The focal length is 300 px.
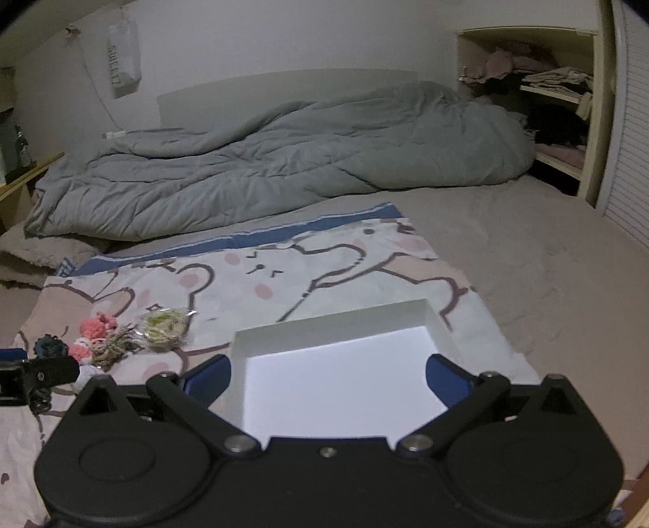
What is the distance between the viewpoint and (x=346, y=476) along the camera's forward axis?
0.047 m

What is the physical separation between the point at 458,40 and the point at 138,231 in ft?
5.168

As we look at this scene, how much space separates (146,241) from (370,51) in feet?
3.841

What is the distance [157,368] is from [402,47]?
4.839ft

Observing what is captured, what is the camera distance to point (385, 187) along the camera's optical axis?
0.852 metres

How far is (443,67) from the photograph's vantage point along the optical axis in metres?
1.113

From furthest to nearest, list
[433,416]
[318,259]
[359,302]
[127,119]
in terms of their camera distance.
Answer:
[127,119]
[318,259]
[359,302]
[433,416]

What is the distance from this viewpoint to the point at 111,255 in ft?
2.213

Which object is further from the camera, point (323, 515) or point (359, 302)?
point (359, 302)

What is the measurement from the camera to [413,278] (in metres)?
0.504

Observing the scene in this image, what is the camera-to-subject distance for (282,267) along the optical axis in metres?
0.577

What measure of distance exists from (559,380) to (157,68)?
145.2 centimetres

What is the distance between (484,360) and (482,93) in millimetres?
1411

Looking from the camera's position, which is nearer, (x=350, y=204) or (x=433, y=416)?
(x=433, y=416)

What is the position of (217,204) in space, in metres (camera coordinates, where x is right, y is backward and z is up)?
(-0.311, -0.763, 0.212)

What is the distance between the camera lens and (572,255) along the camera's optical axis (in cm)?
54.1

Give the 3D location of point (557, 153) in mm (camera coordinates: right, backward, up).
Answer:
(853, -822, 484)

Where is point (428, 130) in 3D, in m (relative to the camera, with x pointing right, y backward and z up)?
(0.339, -0.924, 0.531)

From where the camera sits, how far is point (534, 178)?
35.06 inches

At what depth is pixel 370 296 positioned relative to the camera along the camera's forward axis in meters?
0.484

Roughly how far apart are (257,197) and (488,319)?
646mm

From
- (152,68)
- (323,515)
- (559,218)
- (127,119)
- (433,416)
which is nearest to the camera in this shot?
(323,515)

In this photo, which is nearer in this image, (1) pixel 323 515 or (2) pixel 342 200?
(1) pixel 323 515
